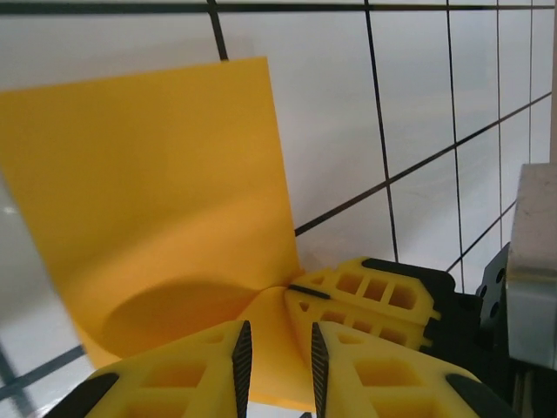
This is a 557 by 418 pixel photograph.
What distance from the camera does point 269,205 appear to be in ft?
0.509

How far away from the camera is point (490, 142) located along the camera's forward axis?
1.059ft

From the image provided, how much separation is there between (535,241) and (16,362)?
0.461 ft

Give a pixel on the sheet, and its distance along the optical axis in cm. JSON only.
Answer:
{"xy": [157, 200], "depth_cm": 12.2}

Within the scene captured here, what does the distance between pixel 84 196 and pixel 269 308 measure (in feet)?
0.291

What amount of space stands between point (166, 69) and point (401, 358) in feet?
0.373

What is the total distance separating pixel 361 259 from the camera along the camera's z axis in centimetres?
15.9

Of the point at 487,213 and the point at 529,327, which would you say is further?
the point at 487,213

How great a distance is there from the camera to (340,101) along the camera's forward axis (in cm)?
18.0

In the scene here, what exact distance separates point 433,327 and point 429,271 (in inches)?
1.01

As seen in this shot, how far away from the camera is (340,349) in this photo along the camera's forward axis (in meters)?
0.073

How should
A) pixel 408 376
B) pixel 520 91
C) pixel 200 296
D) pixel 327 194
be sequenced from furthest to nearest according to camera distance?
1. pixel 520 91
2. pixel 327 194
3. pixel 200 296
4. pixel 408 376

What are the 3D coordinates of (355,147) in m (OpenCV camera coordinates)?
(0.044, -0.035, 0.192)

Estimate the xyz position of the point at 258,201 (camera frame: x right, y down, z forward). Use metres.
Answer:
(-0.008, -0.004, 0.151)

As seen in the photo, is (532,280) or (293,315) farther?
(293,315)

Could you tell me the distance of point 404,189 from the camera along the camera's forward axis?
0.230 m

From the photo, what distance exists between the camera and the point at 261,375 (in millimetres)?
150

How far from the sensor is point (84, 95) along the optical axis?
104mm
